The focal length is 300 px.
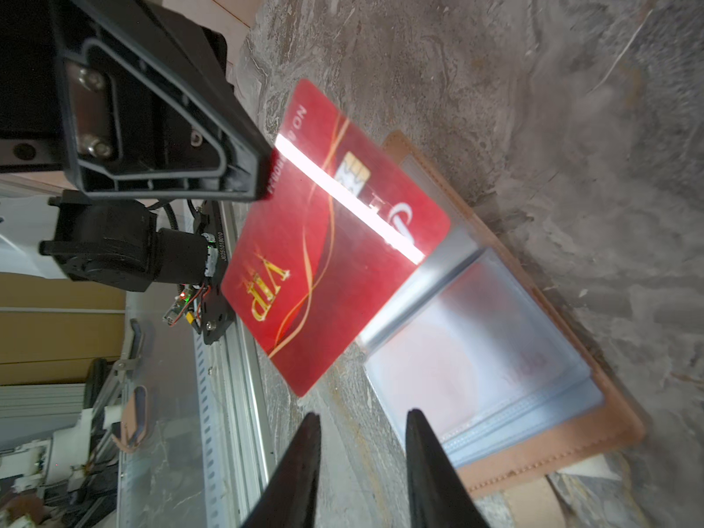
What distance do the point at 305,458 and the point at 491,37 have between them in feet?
0.67

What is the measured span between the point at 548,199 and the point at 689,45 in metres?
0.07

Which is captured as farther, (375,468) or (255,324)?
(375,468)

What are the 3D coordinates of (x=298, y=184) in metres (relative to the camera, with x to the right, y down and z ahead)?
(-0.016, -0.022, 0.088)

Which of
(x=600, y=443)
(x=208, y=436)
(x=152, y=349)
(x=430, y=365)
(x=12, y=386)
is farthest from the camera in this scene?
(x=12, y=386)

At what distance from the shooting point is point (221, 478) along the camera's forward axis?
0.31m

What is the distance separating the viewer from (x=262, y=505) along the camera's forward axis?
62mm

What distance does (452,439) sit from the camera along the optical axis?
136mm

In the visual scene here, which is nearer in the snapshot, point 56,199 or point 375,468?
point 375,468

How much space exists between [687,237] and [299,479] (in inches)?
5.63

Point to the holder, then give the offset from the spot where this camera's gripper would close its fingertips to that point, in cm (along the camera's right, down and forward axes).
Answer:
(552, 456), offset (7.6, 2.1, 1.8)

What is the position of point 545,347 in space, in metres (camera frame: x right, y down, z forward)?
(0.077, 0.031, 0.114)

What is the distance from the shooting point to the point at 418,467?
0.07 metres

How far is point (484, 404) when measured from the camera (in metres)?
0.13

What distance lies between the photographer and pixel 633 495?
0.330ft

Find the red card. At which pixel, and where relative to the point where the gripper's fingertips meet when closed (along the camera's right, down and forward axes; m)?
(323, 273), offset (-0.011, -0.046, -0.004)

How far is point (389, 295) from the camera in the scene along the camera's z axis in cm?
8.1

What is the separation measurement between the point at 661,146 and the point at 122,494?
32.92 inches

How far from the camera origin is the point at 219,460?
320 mm
